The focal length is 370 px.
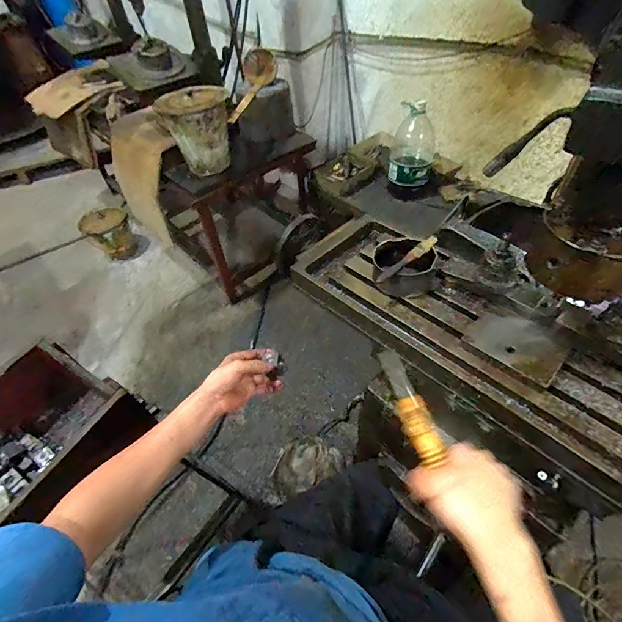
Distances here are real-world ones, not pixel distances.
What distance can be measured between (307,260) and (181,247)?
1.623 m

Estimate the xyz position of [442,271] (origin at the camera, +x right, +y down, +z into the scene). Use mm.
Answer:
(235, -71, 659)

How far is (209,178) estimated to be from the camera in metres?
1.491

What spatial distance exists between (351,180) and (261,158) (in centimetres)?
44.3

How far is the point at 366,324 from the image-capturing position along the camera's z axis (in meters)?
0.661

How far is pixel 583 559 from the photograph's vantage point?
107.1 cm

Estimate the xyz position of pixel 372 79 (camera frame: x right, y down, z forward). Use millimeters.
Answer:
(322, -1218, 1931)

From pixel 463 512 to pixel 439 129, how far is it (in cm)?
181.6

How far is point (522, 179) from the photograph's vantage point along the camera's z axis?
1654 mm

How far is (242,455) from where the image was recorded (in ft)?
4.480

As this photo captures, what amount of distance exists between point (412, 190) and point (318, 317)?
698 mm

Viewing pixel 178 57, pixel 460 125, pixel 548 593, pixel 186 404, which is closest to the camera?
pixel 548 593

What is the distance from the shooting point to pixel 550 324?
1.848 feet

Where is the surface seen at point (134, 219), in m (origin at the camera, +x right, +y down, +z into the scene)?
(-1.003, -0.523, 2.092)

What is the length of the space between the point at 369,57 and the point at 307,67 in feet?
1.076

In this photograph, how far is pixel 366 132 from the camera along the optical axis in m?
2.113

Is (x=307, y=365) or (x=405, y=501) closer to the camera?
(x=405, y=501)

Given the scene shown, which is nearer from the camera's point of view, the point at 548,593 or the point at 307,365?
the point at 548,593

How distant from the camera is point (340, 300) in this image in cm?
69.0

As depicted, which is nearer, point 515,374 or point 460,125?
point 515,374

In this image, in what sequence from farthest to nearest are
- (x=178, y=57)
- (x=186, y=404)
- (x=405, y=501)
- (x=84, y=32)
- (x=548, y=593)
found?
(x=84, y=32) > (x=178, y=57) > (x=405, y=501) > (x=186, y=404) > (x=548, y=593)

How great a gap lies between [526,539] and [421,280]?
433 mm

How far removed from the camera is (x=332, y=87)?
6.645 ft
